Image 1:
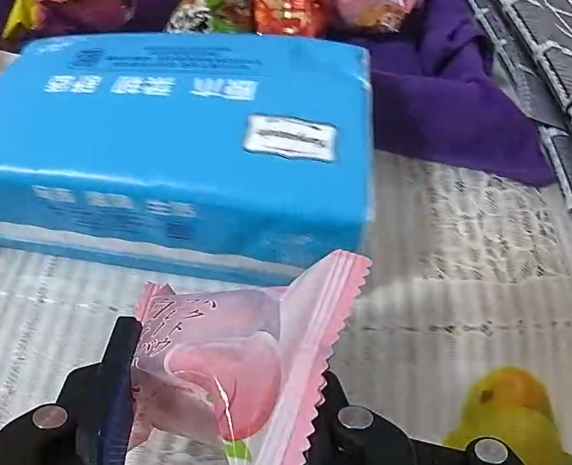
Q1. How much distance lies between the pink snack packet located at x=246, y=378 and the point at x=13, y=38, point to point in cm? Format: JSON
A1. {"estimate_cm": 27.8}

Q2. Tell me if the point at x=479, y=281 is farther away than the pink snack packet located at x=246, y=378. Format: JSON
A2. {"estimate": true}

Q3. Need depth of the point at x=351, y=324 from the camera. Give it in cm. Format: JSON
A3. {"estimate_cm": 16.2}

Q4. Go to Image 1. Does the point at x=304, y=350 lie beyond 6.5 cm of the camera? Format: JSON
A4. {"estimate": true}

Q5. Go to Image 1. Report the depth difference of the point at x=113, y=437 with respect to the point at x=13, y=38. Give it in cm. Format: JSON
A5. {"estimate_cm": -16.6}

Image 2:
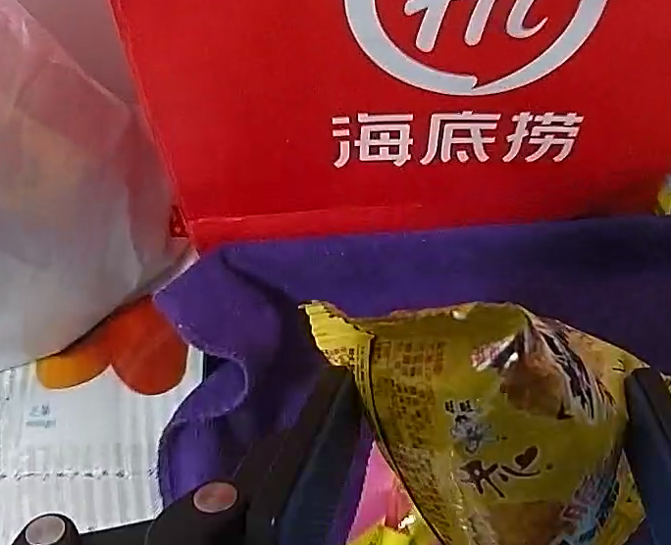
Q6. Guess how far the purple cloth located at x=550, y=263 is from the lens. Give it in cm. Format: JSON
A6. {"estimate_cm": 26.7}

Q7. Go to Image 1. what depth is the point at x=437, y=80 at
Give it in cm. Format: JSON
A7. {"estimate_cm": 19.0}

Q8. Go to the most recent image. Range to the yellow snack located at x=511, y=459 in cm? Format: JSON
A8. {"estimate_cm": 9.3}

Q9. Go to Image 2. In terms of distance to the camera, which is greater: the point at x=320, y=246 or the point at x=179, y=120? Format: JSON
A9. {"estimate": "point at x=320, y=246"}

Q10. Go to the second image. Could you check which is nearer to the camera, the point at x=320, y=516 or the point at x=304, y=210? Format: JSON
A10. {"estimate": "point at x=320, y=516"}

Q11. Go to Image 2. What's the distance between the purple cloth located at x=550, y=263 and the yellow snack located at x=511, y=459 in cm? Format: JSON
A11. {"estimate_cm": 19.2}

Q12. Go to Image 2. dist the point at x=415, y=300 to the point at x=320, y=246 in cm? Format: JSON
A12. {"estimate_cm": 5.0}

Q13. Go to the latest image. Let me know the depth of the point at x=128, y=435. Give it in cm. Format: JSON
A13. {"estimate_cm": 25.3}

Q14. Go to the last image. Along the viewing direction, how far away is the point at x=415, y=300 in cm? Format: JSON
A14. {"estimate_cm": 27.1}

